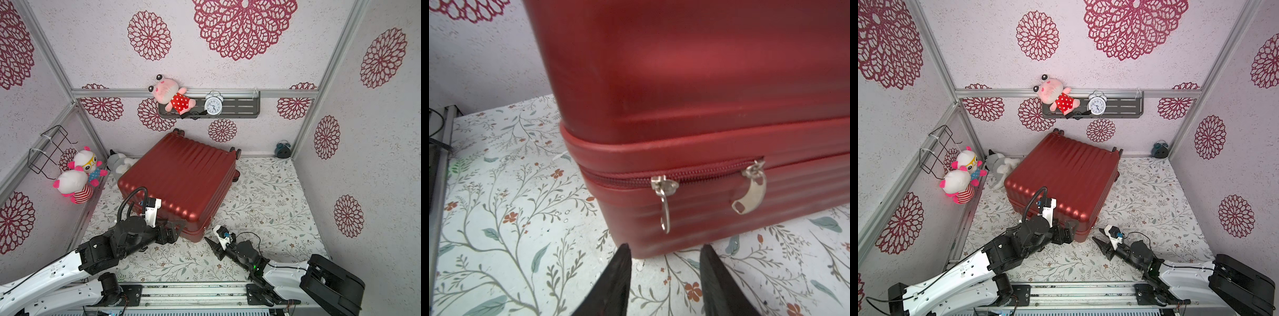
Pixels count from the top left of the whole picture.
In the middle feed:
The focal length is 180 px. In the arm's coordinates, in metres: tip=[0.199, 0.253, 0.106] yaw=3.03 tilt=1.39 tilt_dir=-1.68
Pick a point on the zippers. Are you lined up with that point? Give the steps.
Zippers: at (691, 175)
Going straight down, the gripper lands at: (669, 314)
Gap right in the picture ≈ 0.014 m
Gap up in the picture ≈ 0.025 m
Picture right, in the arm's axes = (cos(yaw), sin(yaw)) = (cos(3.03), sin(3.03)) = (-0.994, 0.111)
Picture up, in the arm's axes = (-sin(yaw), cos(yaw)) = (-0.111, -0.994)
Move = gap right × picture right + gap up × picture up = 0.014 × (-0.994, 0.111) + 0.025 × (-0.111, -0.994) = (-0.017, -0.023) m
New position = tip + move = (0.199, 0.253) + (-0.017, -0.023) = (0.182, 0.230) m
Distance to move = √((-0.017)² + (-0.023)²) = 0.029 m
Lined up (within 0.02 m)? 0.029 ≥ 0.02, so no
